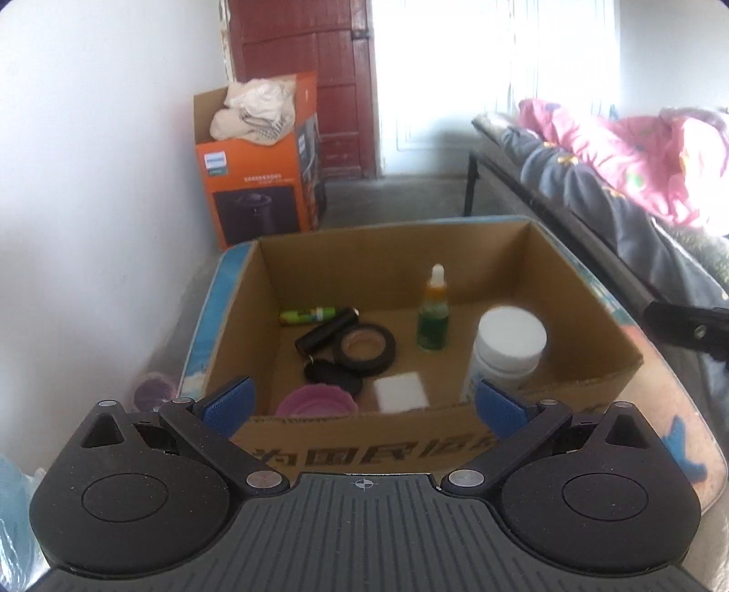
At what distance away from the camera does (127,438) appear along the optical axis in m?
0.06

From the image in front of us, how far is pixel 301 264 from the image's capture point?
363 millimetres

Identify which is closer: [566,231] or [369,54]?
[566,231]

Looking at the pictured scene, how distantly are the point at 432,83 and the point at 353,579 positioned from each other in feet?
6.65

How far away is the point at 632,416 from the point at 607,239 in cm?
57.9

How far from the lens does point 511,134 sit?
2.858 feet

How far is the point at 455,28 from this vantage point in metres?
1.38

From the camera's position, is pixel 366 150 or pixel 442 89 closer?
pixel 442 89

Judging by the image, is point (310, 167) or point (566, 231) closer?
point (566, 231)

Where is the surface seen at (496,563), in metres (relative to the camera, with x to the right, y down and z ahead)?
(0.020, 0.040, 0.038)

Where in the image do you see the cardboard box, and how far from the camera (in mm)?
(356, 448), 210 mm

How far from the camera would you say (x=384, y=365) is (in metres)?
0.34

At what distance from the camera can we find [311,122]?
1.30 metres

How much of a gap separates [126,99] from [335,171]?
132.9cm

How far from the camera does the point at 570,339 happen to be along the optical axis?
29.1 centimetres

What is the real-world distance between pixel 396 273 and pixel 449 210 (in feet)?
4.43

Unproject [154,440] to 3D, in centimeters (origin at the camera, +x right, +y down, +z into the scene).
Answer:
(-6.1, 4.0, 7.8)

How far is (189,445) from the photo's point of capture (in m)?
0.07

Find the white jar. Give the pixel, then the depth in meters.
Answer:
[508,346], 0.224 meters
